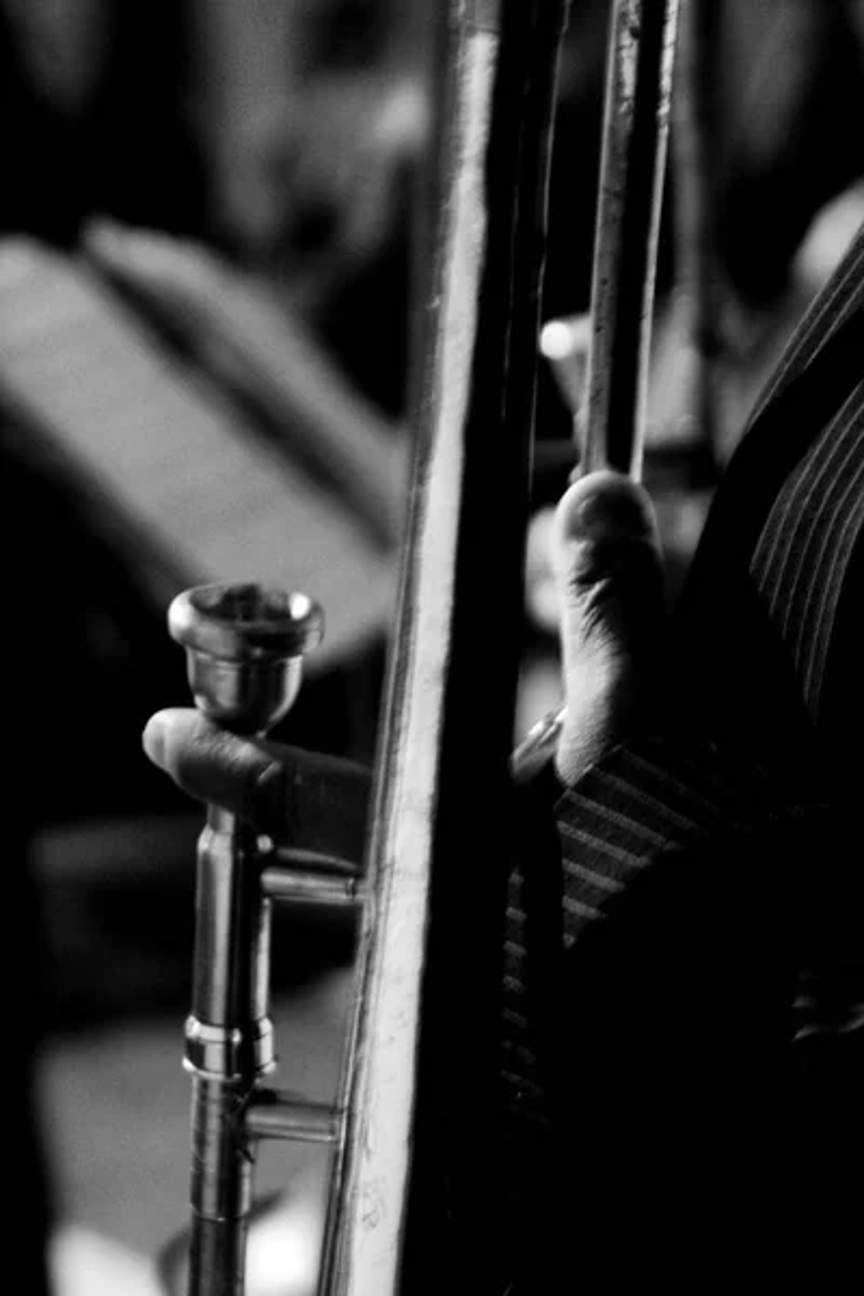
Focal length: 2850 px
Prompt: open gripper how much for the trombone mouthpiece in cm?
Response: 3.7 cm

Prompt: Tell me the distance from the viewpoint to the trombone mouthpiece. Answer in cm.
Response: 69.5 cm

